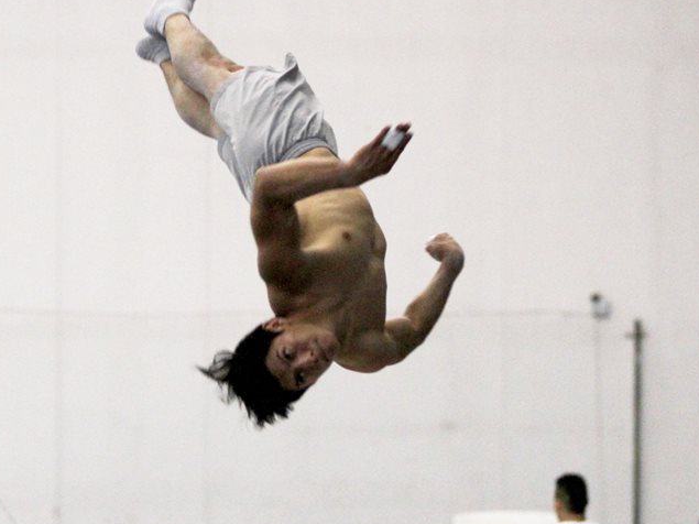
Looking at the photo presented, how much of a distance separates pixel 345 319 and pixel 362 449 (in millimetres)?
15736

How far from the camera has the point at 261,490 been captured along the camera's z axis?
985 inches

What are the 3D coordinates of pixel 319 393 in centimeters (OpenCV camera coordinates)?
(-23, 101, 2497)

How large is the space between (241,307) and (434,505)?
2.13 m

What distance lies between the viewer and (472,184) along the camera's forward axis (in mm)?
25141

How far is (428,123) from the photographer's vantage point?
25.2m

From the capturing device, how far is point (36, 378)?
25.1 metres

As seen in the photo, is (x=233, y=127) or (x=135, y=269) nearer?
(x=233, y=127)

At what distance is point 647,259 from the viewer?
82.1 ft

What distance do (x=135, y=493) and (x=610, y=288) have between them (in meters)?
3.97

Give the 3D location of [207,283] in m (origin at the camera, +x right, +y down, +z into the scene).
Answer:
(-1.10, 0.17, 25.28)

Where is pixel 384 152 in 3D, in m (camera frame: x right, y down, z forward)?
(0.09, -0.27, 7.98)

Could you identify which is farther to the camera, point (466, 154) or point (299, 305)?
point (466, 154)

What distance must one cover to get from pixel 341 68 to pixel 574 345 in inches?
110

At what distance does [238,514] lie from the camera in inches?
983

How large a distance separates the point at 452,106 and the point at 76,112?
2938mm

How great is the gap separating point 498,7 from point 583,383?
3.00 meters

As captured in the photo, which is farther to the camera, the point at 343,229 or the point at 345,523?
the point at 345,523

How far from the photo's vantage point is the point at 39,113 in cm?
2539

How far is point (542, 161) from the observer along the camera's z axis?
82.3 feet

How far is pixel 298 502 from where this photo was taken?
2499 centimetres
